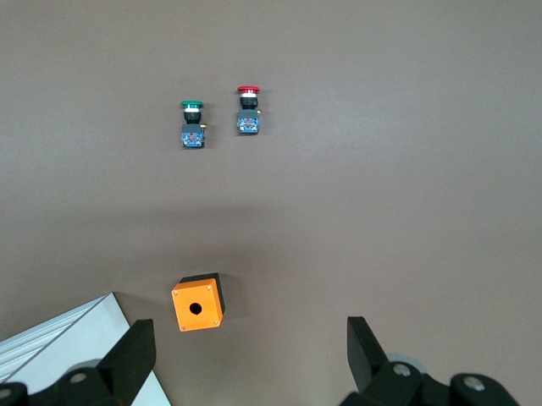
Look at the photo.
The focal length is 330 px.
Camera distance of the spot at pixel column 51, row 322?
About 61.6 centimetres.

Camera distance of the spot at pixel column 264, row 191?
About 60.5 centimetres.

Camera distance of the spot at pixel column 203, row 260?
About 62.7 centimetres.

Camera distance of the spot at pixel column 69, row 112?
About 59.1 centimetres.

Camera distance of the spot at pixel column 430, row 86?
About 57.1 centimetres.

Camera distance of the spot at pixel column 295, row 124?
About 58.6 centimetres.

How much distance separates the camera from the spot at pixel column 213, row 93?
About 58.1 centimetres.

